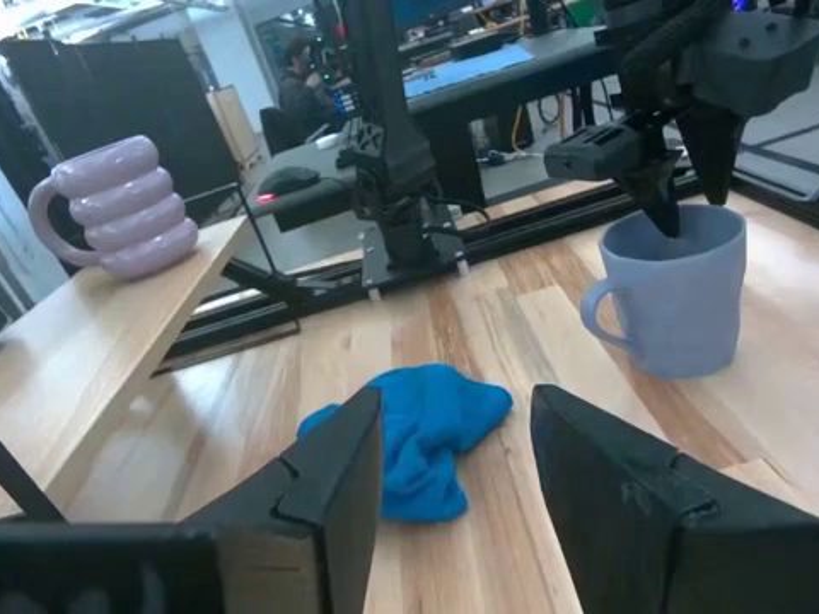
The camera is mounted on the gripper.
the lilac mug near [113, 181] side relative to gripper (left/right): Left
gripper advance to level with the lilac mug near [113, 181]: 35.3 cm
fingertip-to-grey-blue mug near [673, 282] lateral offset: Right by 15.4 cm
forward distance from the jaw tips along the gripper's pointing direction to the grey-blue mug near [673, 282]: 22.7 cm
